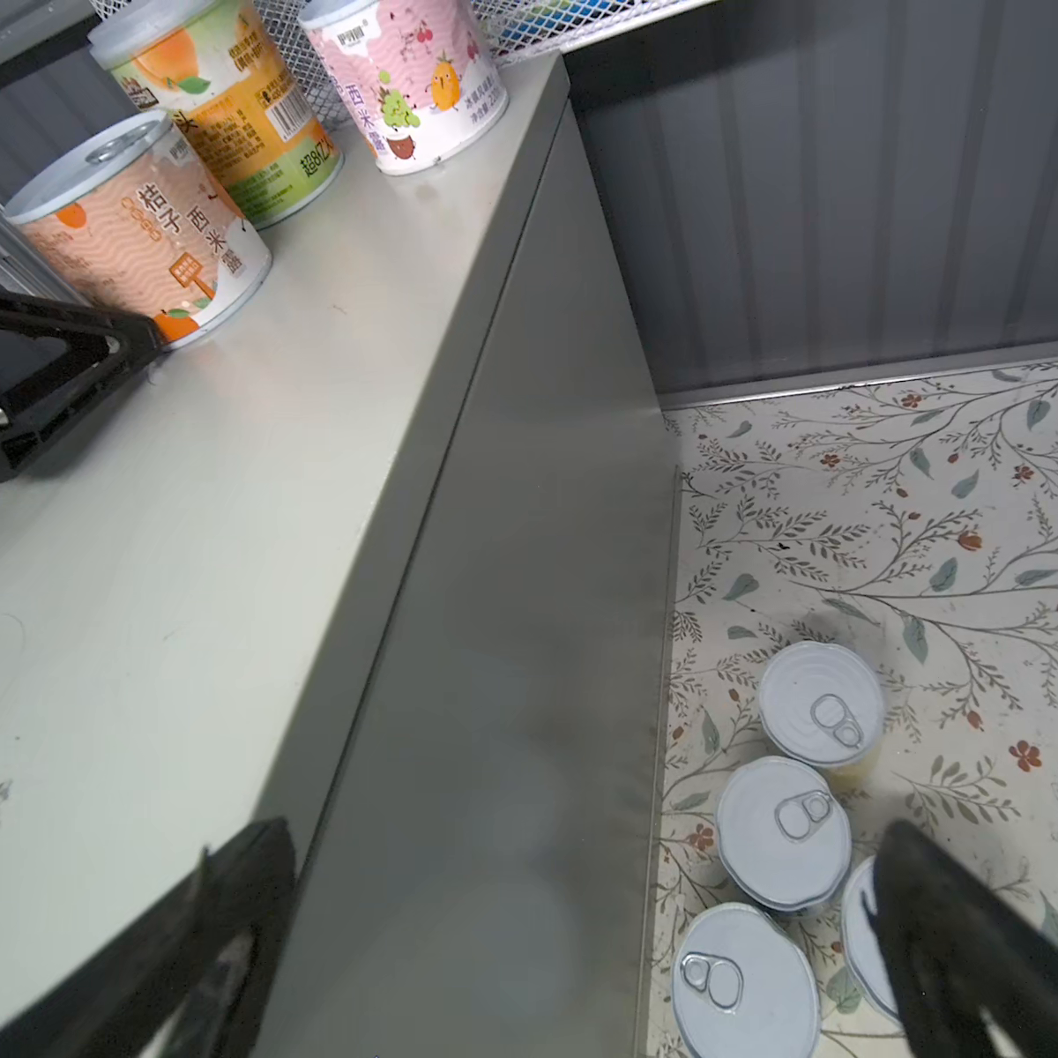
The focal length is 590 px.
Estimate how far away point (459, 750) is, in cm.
18.7
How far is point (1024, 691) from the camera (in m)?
0.39
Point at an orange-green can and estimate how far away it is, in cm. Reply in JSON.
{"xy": [192, 56], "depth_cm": 26.4}
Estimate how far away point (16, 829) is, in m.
0.14
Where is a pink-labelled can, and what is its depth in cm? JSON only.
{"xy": [128, 214], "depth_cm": 23.7}
